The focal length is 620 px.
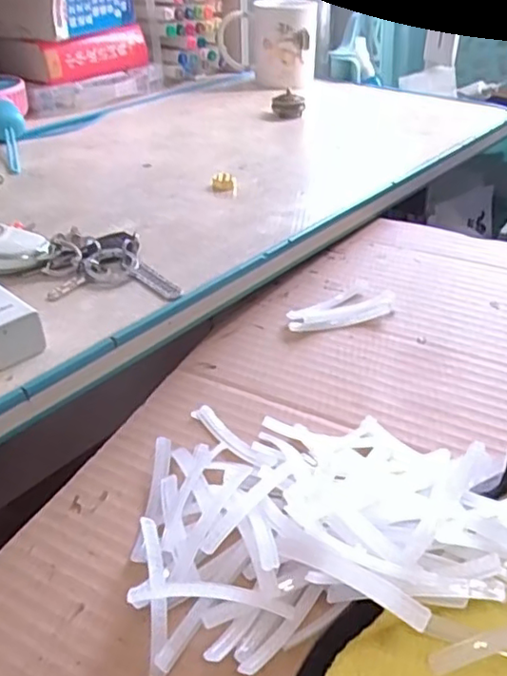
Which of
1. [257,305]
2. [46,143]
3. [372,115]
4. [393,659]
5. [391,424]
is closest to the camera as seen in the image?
[393,659]

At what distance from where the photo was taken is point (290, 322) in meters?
0.407

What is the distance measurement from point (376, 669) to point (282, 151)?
49.1 cm

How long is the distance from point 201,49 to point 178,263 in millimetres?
583

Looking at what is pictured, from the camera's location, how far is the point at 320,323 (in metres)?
0.407

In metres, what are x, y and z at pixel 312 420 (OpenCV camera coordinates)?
(0.033, 0.046, 0.344)

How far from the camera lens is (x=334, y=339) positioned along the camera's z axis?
1.313 ft

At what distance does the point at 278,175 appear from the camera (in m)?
0.560

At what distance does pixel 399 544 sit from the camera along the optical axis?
24.1 cm

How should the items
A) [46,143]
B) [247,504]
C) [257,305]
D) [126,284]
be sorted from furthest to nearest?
[46,143], [257,305], [126,284], [247,504]

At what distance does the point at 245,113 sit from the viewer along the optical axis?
2.414 ft

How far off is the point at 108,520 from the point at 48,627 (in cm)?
5.6

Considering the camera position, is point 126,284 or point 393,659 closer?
point 393,659

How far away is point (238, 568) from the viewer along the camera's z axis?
10.66 inches

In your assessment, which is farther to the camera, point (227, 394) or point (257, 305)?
point (257, 305)

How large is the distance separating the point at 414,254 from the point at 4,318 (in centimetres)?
30.4

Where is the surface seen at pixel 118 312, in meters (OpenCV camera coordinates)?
(-0.079, -0.015, 0.365)

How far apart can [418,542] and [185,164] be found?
0.446 m

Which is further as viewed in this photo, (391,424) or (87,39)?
(87,39)

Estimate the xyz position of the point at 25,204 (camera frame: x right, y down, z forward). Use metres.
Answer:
(-0.187, -0.109, 0.514)

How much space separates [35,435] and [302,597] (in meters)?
0.223

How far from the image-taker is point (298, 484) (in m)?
0.277

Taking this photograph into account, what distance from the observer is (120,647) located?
9.87 inches
